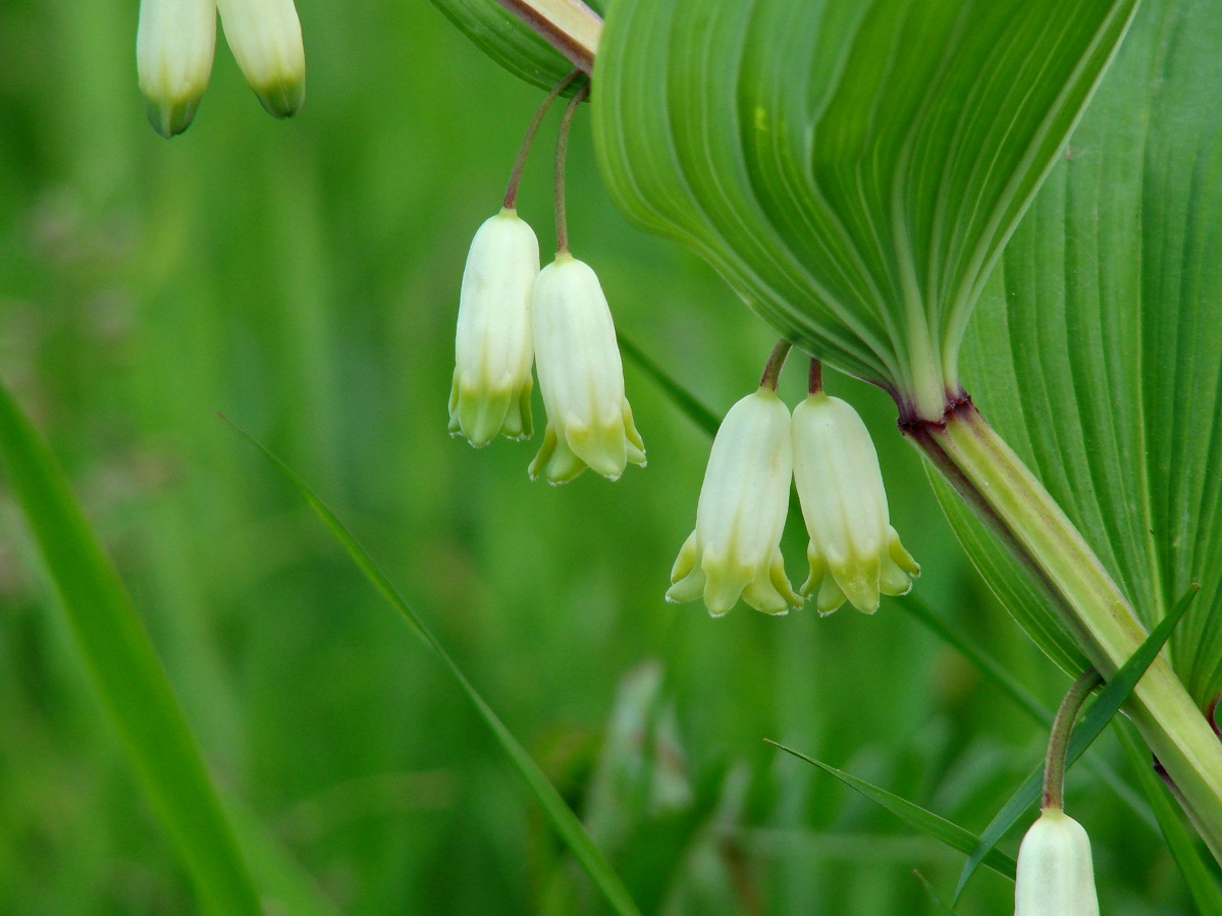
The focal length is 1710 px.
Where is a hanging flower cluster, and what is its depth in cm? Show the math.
Position in the image: (541, 339)
Edge pixels: (545, 102), (564, 479)
Apparent size = √((564 − 545)² + (479 − 102)²) = 377 px
True size ≈ 3.3 cm
Depth = focal length × true size / apparent size = 1710 × 3.3 / 377 = 15.0 cm
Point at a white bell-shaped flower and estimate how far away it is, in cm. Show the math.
Position in the image: (493, 332)
Edge pixels: (484, 444), (506, 210)
Apparent size = √((506 − 484)² + (444 − 210)²) = 235 px
True size ≈ 2.1 cm
Depth = focal length × true size / apparent size = 1710 × 2.1 / 235 = 15.3 cm
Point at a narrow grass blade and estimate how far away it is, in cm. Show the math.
Position in the image: (1079, 734)
Edge pixels: (955, 901), (1197, 588)
Apparent size = √((1197 − 955)² + (901 − 588)²) = 396 px
True size ≈ 2.8 cm
Depth = focal length × true size / apparent size = 1710 × 2.8 / 396 = 12.1 cm
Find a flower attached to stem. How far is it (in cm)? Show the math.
Position in the image: (577, 358)
Edge pixels: (573, 94), (584, 468)
Apparent size = √((584 − 573)² + (468 − 94)²) = 374 px
True size ≈ 3.2 cm
Depth = focal length × true size / apparent size = 1710 × 3.2 / 374 = 14.6 cm
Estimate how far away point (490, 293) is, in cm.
15.0
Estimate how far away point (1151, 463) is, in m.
0.142
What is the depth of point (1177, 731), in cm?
12.9
